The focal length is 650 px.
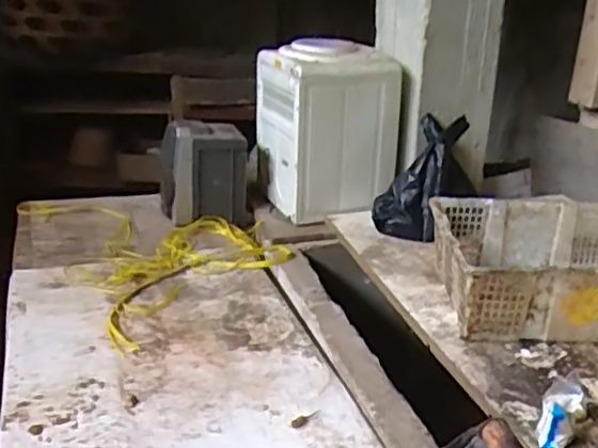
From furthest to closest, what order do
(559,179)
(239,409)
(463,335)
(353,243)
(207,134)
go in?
(559,179), (207,134), (353,243), (463,335), (239,409)

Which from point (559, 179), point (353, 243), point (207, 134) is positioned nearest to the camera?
point (353, 243)

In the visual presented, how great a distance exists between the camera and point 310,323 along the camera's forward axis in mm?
1327

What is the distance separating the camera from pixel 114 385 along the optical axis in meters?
1.127

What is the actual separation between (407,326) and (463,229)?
317 millimetres

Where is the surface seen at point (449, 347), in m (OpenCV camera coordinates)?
(0.279, 0.229, 1.200)

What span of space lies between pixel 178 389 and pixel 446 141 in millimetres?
895

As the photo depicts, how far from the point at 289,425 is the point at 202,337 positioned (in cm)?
32.1

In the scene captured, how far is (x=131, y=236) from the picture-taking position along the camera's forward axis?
66.09 inches

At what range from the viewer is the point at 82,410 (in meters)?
1.058

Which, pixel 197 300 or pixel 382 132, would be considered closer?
pixel 197 300

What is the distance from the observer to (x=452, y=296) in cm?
130.3

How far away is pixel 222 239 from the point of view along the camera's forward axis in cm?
172.7

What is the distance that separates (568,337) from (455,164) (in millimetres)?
721

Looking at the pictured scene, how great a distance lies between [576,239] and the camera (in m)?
1.471

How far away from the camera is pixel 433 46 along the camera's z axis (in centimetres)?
169.4

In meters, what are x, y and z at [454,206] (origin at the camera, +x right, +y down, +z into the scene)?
(0.345, -0.039, 1.433)

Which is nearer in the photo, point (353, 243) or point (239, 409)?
point (239, 409)

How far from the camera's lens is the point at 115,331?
1.279m

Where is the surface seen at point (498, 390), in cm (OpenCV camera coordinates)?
(33.4, 28.1, 107.9)

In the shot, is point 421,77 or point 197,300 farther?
point 421,77

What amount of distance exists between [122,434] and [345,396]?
36.8 cm

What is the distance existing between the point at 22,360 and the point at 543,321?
953 millimetres
